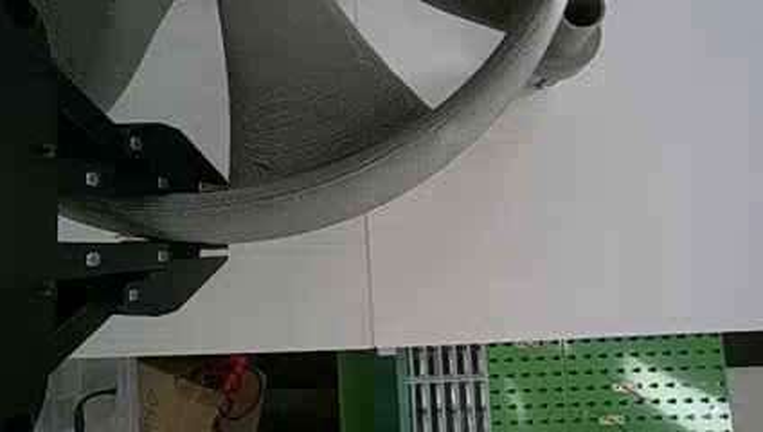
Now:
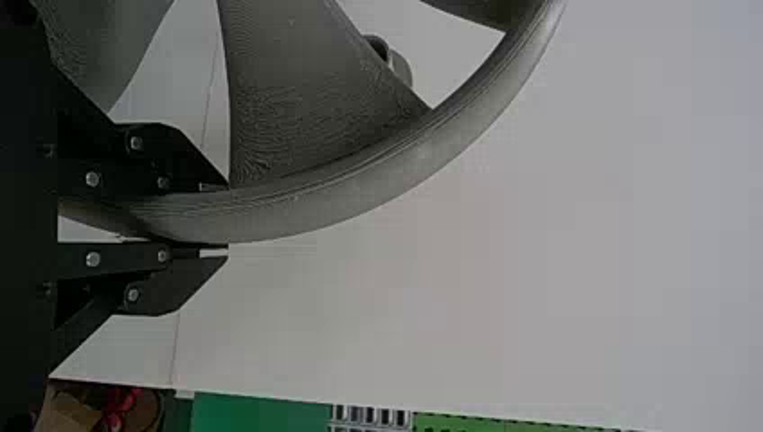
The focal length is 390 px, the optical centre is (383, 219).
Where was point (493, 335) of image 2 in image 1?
[670, 262]
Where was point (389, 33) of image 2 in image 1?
out of view
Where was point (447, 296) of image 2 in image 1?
[623, 232]
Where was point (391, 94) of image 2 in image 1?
moved
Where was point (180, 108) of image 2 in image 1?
hidden
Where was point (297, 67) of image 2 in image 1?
moved
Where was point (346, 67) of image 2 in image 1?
moved
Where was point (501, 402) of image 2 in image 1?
[683, 319]
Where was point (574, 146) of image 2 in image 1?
[726, 83]
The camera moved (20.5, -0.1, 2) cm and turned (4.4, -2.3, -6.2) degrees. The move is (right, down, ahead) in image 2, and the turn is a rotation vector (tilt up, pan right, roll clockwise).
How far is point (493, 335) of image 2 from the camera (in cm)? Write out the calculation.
Match in image 1: (670, 262)
Lens distortion: small
Corrected for the turn = (670, 262) rotated by (-4.4, 2.3, 6.2) degrees = (691, 328)
Parallax in x = 691 - 493 = 198 px
Pixels from centre = 691 - 383 = 308 px
Depth = (focal length * move right - pixels from centre * move ahead) / parallax = (390 * 20.5 - 308 * 2) / 198 = (7995 - 616) / 198 = 7379 / 198 = 37.3 cm
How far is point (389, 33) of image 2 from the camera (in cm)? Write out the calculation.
Match in image 1: out of view, so can't triangulate
Estimated depth ≈ 42.0 cm
